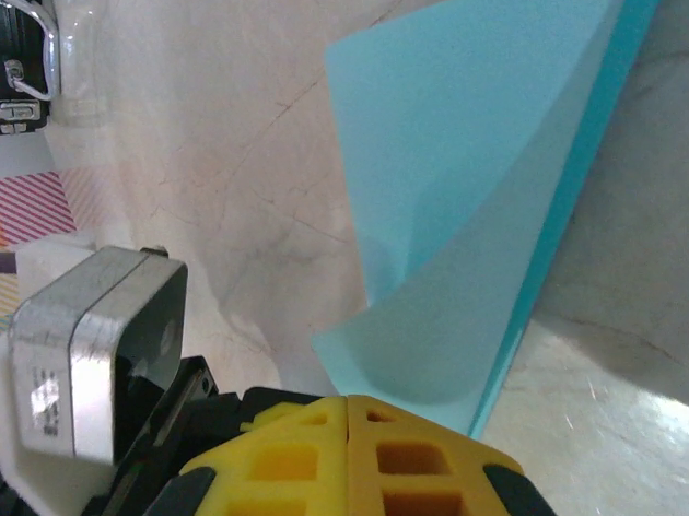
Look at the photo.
Query: the camera and the paper @ [477, 191] less than 4 centimetres apart? Answer yes or no.
Result: No
Query: Who's closer to the camera, pixel [389, 289] or pixel [440, 51]?
Result: Pixel [440, 51]
Query: Is it pixel [195, 93] or pixel [408, 256] that's farther from the camera?
Result: Pixel [195, 93]
